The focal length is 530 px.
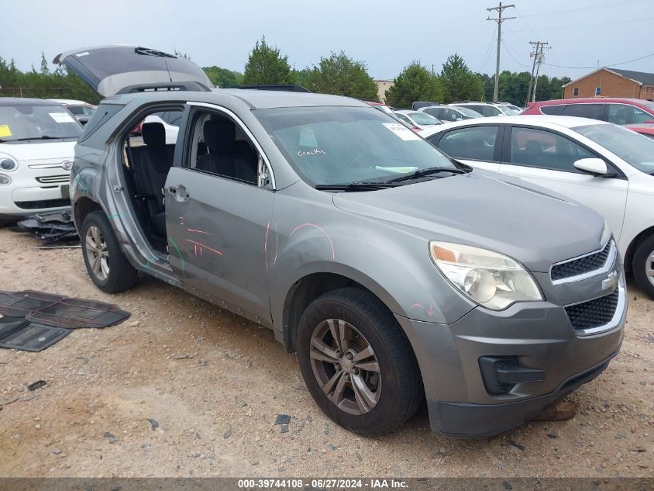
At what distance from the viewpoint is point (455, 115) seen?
65.9 feet

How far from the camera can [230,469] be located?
2677 millimetres

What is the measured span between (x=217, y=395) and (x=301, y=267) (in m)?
1.07

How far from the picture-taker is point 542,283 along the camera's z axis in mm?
2395

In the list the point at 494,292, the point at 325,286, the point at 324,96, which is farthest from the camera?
the point at 324,96

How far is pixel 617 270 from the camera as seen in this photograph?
2903 millimetres

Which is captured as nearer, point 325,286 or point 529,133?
point 325,286

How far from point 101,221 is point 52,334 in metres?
1.08

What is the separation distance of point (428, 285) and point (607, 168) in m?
3.47

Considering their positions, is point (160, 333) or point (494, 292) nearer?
point (494, 292)

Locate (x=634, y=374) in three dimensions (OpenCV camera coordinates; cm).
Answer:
(201, 84, 348)

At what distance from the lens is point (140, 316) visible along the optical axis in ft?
14.8

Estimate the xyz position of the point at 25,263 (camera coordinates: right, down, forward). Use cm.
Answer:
(-341, 20, 601)

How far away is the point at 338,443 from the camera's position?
286cm

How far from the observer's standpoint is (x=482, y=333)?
2.32 metres

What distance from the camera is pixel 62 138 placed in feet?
26.6

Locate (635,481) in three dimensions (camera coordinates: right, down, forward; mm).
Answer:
(1474, 1124, 2540)

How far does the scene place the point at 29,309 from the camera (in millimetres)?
4643

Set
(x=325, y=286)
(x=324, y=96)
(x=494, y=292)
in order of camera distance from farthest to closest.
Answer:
(x=324, y=96), (x=325, y=286), (x=494, y=292)

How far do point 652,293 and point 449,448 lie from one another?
9.80 feet

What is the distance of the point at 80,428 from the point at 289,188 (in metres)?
1.81

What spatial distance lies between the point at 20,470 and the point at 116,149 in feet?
8.99

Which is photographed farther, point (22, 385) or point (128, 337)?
point (128, 337)
